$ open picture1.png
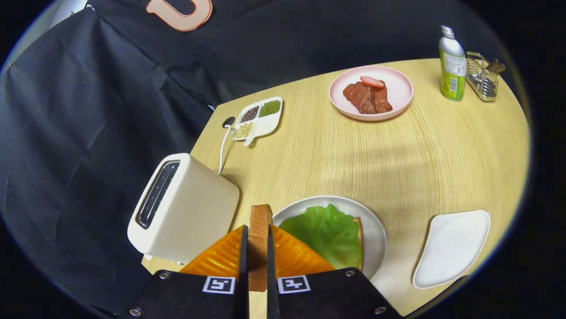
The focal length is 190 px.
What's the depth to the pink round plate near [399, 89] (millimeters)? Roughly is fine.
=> 353 millimeters
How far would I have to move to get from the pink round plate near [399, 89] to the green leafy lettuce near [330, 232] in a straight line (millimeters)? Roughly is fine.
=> 383 millimeters
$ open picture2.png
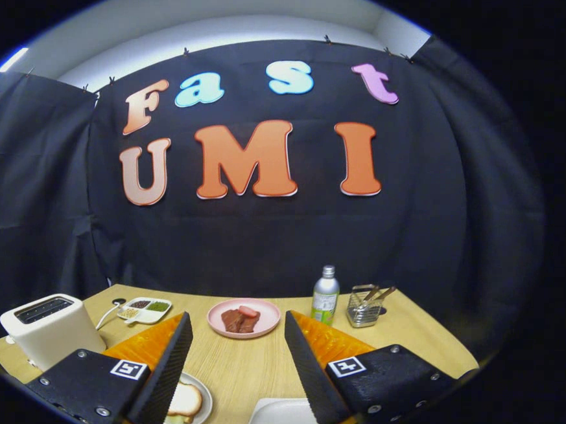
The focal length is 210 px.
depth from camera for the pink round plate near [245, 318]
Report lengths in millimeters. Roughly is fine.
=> 484 millimeters
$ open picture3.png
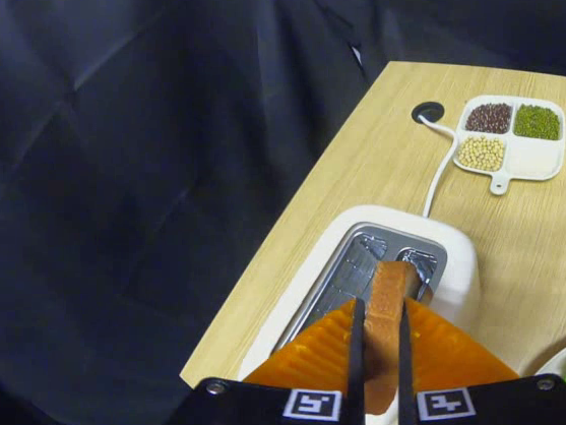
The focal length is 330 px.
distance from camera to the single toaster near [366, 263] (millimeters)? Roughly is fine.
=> 236 millimeters
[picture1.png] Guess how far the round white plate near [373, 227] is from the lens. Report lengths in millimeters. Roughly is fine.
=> 223 millimeters
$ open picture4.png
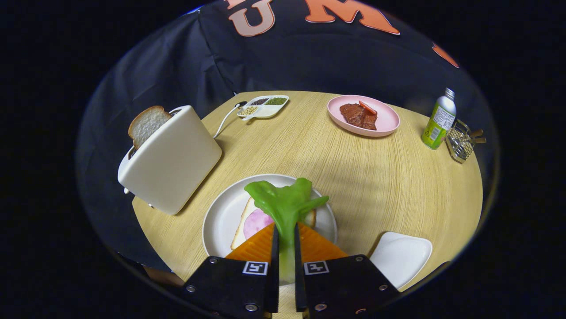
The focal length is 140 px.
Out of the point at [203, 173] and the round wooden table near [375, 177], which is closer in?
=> the round wooden table near [375, 177]
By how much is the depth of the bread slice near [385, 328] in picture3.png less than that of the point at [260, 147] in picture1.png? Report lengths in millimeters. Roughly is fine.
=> 339 millimeters
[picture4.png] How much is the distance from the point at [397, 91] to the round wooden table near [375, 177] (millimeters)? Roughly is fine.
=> 466 millimeters
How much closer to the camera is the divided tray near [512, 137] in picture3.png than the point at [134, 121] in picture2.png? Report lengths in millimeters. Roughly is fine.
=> 451 millimeters
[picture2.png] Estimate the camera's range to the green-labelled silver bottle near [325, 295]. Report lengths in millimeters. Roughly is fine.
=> 440 millimeters
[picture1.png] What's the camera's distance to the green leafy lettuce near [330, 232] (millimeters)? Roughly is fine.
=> 237 millimeters
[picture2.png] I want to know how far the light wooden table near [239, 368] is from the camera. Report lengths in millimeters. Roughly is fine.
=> 304 millimeters
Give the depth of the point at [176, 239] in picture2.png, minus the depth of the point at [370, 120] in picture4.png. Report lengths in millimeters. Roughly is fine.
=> 483 millimeters
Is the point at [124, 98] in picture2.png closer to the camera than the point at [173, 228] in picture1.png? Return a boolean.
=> false
